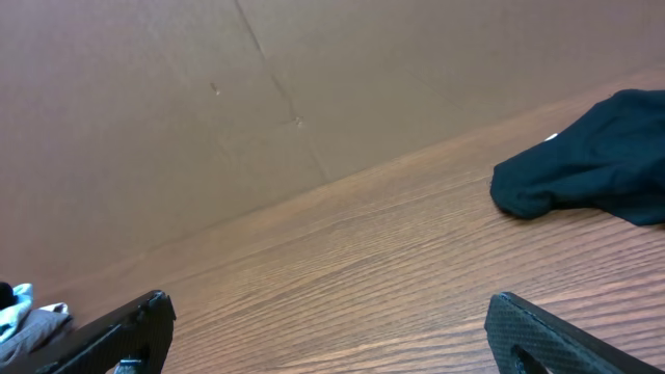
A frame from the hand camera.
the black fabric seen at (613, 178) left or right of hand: right
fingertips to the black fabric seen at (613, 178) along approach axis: 20 centimetres
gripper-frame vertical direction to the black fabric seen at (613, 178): down
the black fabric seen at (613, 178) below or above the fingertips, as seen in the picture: above
